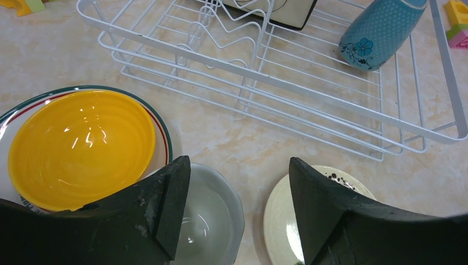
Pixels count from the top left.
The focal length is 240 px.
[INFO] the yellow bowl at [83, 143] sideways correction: Left: 6.3 inches
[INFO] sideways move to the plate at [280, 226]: Right: 1.9 inches
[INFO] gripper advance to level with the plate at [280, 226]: 0.4 inches
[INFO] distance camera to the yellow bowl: 9.6 inches
